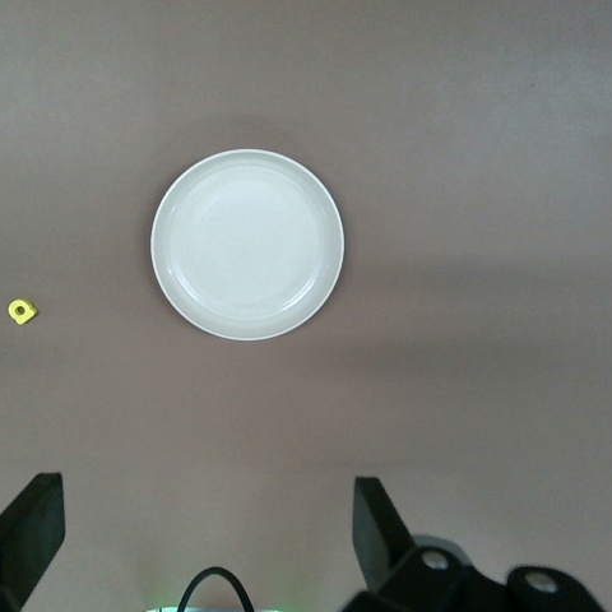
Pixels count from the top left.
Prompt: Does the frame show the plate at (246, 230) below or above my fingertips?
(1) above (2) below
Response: 1

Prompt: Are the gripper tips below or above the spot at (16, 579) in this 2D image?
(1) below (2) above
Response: 2

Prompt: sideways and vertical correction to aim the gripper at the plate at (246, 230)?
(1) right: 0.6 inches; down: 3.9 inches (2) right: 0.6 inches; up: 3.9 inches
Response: 2

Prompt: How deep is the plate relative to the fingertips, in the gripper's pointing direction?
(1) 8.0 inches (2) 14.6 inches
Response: 2

